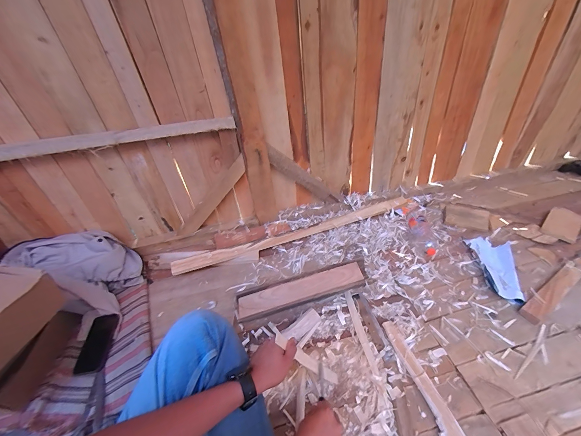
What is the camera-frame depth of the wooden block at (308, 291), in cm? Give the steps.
Edges: (236, 309), (363, 272)
Actual span parallel to the image plane ≈ 40.9 cm
Apparent span = √((363 - 236)² + (309 - 272)²) = 132 px
Focal length ≈ 260 px
Distance = focal length · actual span / apparent span = 260 · 40.9 / 132 = 80.6 cm
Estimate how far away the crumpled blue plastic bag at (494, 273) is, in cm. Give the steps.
Edges: (481, 237), (520, 302)
Actual span parallel to the image plane ≈ 25.1 cm
Apparent span = √((520 - 481)² + (302 - 237)²) = 76 px
Distance = focal length · actual span / apparent span = 260 · 25.1 / 76 = 85.9 cm
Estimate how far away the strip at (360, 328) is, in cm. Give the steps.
Edges: (346, 291), (376, 375)
Actual span parallel to the image plane ≈ 24.8 cm
Apparent span = √((376 - 346)² + (375 - 291)²) = 89 px
Distance = focal length · actual span / apparent span = 260 · 24.8 / 89 = 72.4 cm
